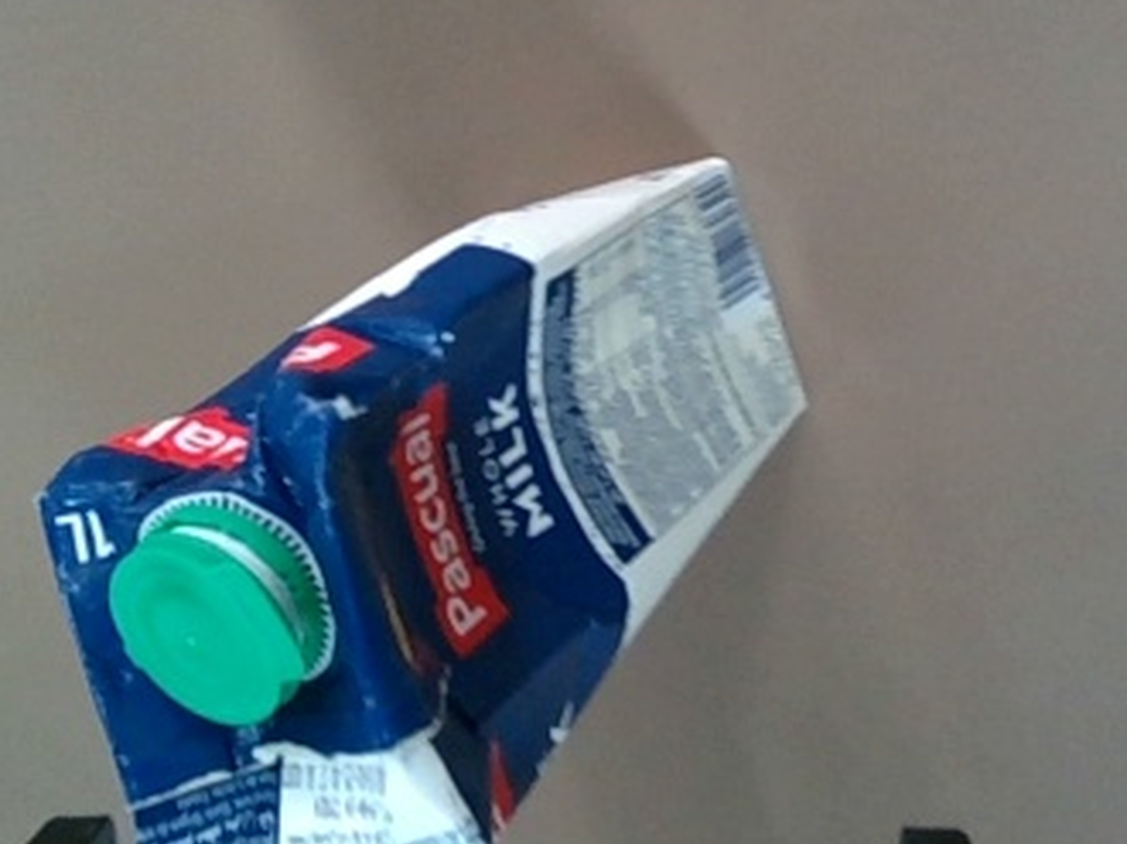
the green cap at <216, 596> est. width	3.1 centimeters
